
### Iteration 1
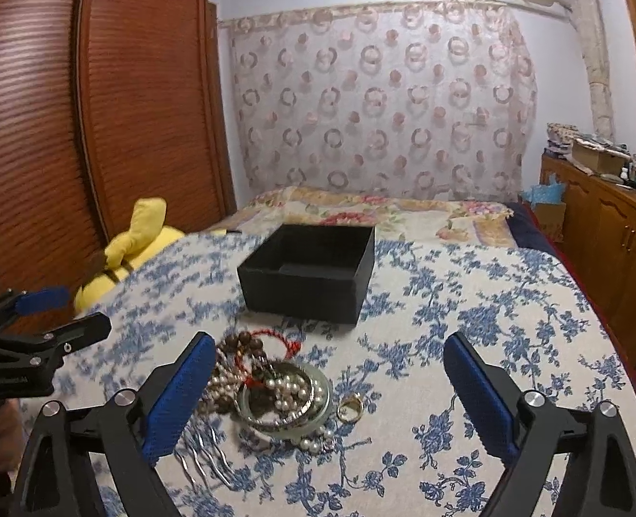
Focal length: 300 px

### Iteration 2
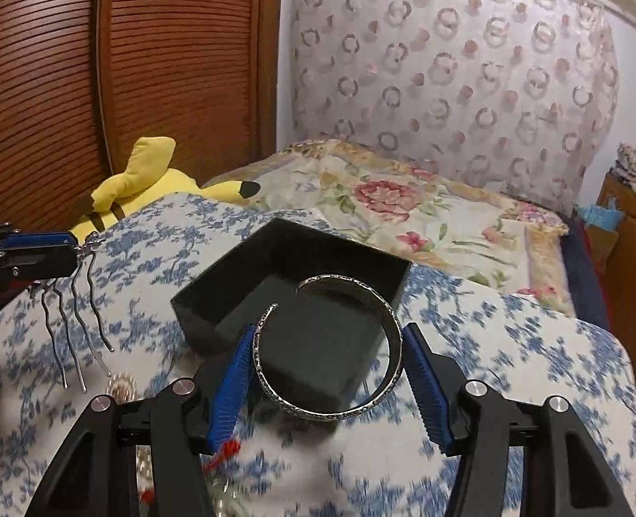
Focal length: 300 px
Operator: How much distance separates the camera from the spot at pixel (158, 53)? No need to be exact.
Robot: about 0.68m
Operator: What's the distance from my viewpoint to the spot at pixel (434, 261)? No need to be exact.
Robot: about 0.77m
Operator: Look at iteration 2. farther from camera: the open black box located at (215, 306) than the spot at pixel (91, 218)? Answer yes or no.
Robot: no
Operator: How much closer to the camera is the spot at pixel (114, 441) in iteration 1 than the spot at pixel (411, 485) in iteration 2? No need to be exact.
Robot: 0.09m
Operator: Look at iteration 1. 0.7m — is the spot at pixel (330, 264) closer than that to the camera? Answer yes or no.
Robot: yes
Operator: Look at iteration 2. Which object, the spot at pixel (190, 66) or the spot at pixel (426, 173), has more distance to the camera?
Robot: the spot at pixel (426, 173)
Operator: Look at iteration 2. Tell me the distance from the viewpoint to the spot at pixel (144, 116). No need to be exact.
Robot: about 0.75m
